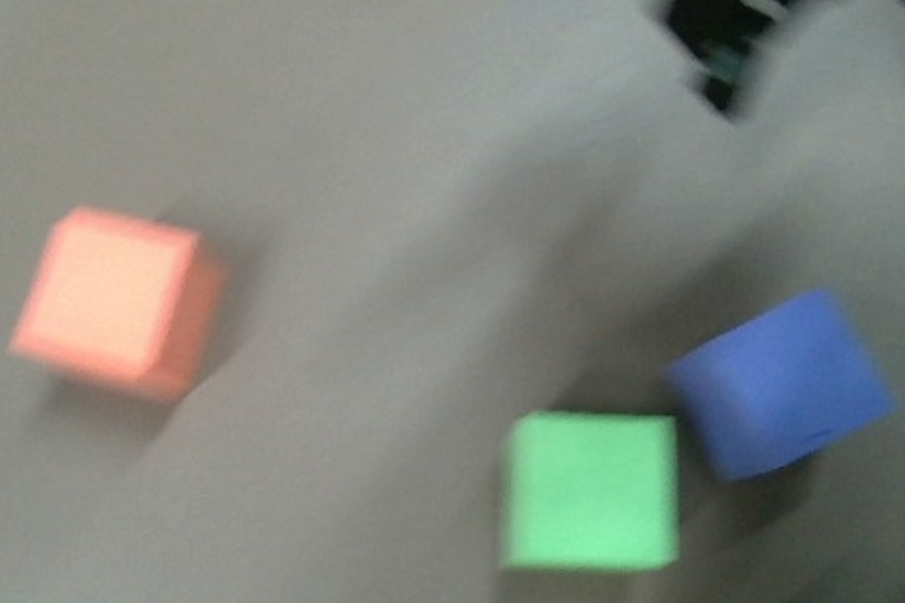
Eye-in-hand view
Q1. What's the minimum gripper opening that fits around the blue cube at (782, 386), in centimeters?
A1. 8.2 centimeters

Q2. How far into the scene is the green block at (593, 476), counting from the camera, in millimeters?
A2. 337 millimeters

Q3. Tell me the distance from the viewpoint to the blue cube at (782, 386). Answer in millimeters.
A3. 347 millimeters

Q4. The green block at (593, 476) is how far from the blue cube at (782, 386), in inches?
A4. 3.6 inches

